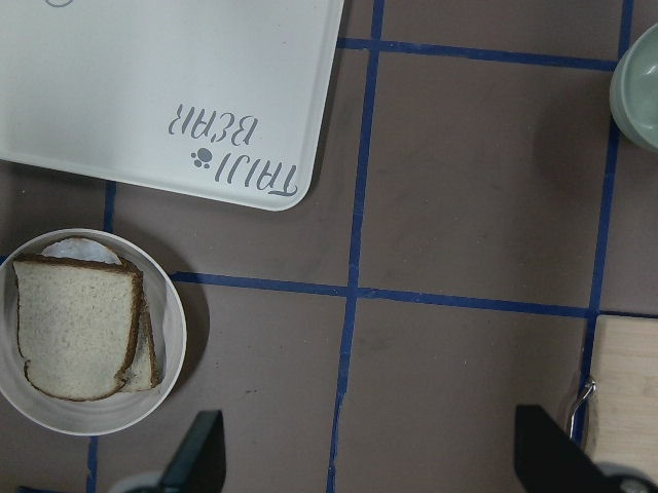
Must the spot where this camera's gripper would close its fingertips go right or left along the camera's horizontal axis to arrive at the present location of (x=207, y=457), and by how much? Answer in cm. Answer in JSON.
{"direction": "left", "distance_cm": 4.5}

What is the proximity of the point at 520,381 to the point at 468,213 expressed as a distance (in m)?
0.175

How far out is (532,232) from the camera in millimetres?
464

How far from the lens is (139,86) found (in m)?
0.461

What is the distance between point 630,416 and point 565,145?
26.7cm

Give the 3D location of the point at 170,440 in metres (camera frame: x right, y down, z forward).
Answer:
(-0.163, 0.196, 0.484)

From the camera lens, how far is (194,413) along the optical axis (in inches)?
18.97

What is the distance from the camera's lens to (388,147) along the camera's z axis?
46.2 centimetres

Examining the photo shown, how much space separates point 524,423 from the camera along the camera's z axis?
13.7 cm

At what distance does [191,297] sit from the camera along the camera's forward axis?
0.475m

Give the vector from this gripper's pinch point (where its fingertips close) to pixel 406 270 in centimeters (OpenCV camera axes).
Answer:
(6.2, -3.4, 30.8)

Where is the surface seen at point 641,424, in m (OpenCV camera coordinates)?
(0.296, 0.170, 0.453)

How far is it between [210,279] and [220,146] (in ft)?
0.430

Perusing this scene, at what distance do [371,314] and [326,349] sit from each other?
5.7 cm

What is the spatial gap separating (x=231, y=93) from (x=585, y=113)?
0.339 meters

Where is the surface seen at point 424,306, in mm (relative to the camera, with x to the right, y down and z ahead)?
(91, 59, 470)

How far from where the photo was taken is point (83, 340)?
0.444m

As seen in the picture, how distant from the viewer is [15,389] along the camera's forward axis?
464mm

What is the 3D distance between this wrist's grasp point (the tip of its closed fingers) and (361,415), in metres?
0.336

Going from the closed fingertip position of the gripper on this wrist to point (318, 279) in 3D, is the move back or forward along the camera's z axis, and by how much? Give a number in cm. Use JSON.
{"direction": "forward", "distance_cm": 31.0}

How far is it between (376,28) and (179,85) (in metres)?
0.197

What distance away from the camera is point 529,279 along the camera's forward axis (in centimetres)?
46.6
